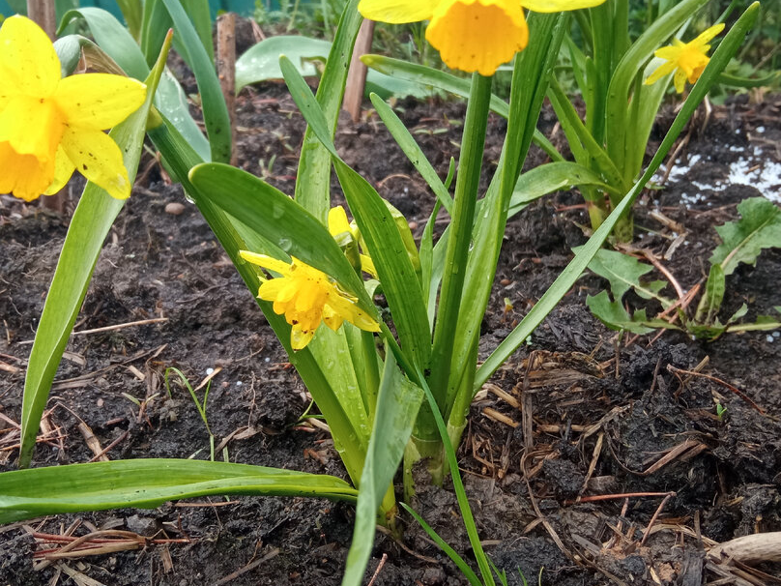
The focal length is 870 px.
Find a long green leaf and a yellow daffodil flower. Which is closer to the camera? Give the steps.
Long green leaf: pixel (77, 270), depth: about 27.0 cm
Yellow daffodil flower: pixel (32, 113), depth: about 24.4 cm
Compare the depths: 24.4 < 27.0
Closer: yellow daffodil flower
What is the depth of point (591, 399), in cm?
37.1
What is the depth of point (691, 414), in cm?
34.9
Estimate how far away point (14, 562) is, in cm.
30.9
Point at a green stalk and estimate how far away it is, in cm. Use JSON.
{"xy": [459, 247], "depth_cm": 28.4}
